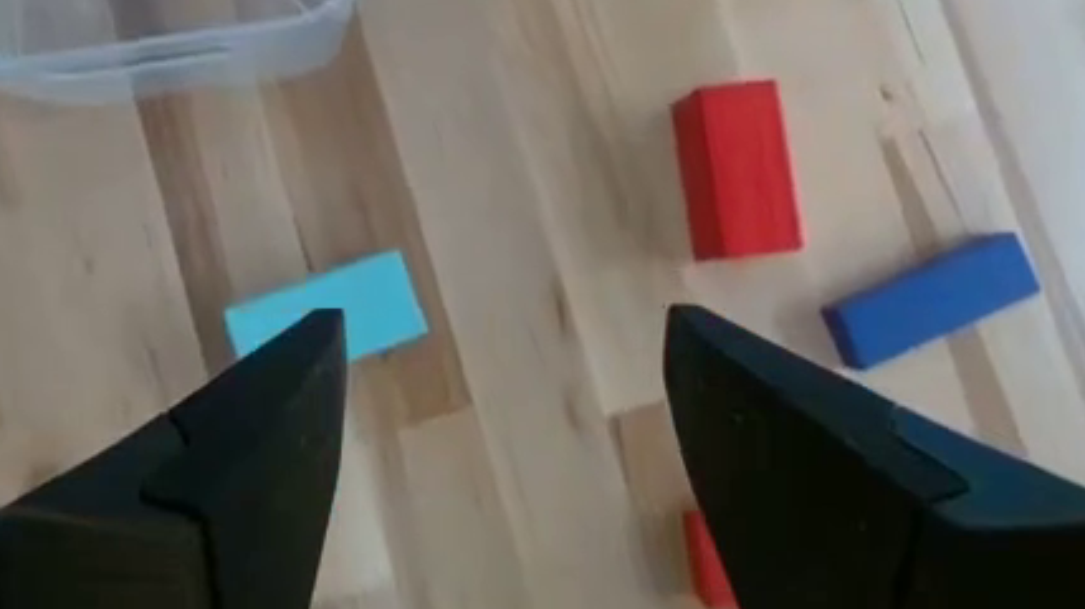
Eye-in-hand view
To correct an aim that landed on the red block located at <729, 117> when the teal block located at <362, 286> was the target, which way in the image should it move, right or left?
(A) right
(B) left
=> B
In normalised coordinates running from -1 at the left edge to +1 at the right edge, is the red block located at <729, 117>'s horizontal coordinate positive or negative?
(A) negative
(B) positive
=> B
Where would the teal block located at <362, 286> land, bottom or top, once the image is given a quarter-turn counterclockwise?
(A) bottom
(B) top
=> A
